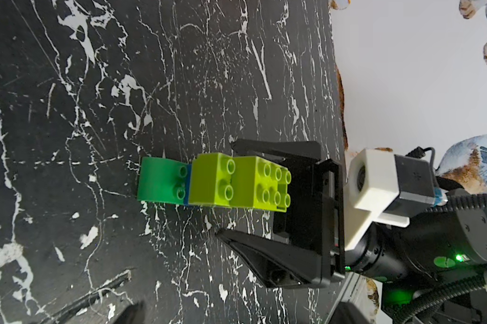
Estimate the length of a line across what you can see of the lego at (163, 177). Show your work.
Actual size ~ 3.1 cm
Edge pixels: (161, 202), (165, 159)
Apparent size = sqrt((165 - 161)**2 + (202 - 159)**2) = 43 px
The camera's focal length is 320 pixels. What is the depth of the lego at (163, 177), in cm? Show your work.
Depth = focal length * actual size / apparent size = 320 * 3.1 / 43 = 23.1 cm
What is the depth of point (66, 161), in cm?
19.9
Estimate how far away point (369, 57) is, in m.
0.754
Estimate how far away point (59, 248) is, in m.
0.192
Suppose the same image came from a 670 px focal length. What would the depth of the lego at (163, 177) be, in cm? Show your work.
Depth = focal length * actual size / apparent size = 670 * 3.1 / 43 = 48.3 cm
